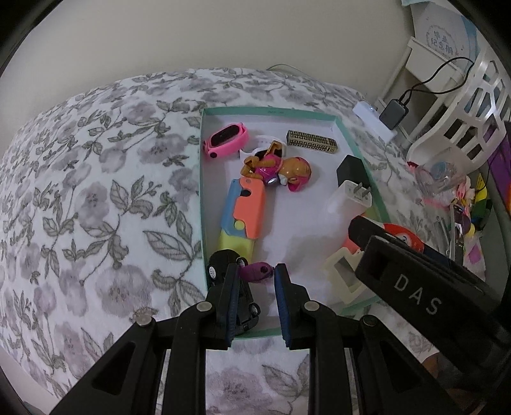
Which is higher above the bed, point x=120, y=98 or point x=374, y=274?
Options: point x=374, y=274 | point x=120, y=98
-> point x=374, y=274
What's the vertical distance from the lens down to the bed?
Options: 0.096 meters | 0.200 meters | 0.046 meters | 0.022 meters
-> 0.200 meters
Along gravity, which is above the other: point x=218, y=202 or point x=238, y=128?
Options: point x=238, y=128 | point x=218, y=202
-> point x=238, y=128
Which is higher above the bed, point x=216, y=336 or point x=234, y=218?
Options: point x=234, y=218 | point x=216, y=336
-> point x=216, y=336
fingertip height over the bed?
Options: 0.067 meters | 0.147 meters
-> 0.067 meters
